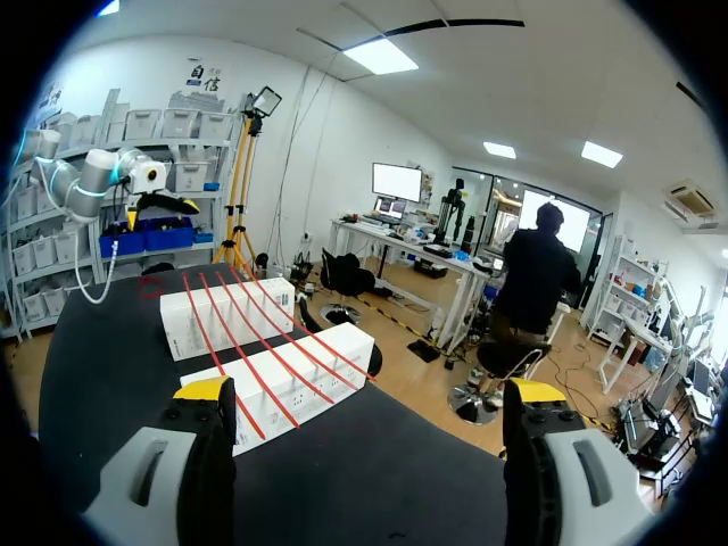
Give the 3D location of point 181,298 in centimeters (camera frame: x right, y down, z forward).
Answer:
(-33.6, 3.6, 32.9)

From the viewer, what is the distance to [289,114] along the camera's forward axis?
2.121m

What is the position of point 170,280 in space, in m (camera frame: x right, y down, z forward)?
(-0.635, 0.006, 0.565)

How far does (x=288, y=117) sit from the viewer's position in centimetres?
213.7

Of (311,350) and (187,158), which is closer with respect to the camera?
(311,350)

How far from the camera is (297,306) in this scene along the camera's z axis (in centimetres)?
213.5

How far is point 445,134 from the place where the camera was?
384.8 centimetres

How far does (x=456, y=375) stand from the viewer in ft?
5.295

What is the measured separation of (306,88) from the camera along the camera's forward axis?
2.091 m

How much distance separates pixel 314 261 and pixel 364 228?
4.139 feet

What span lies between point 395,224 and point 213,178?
6.325 ft

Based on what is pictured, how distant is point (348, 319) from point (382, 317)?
1.180ft

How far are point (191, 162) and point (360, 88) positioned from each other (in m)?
2.548

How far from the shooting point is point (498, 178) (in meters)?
4.721

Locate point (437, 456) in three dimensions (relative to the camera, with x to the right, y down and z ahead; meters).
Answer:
(0.100, 0.264, 0.274)

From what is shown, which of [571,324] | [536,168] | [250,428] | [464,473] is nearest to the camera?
[250,428]

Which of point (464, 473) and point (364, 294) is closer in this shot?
point (464, 473)

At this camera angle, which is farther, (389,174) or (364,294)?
(364,294)

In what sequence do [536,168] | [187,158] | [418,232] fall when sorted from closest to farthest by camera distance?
[187,158], [418,232], [536,168]

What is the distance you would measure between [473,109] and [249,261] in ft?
11.394

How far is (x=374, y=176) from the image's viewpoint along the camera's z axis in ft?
8.357

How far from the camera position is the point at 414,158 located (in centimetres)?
420.4

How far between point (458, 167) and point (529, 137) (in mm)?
2801
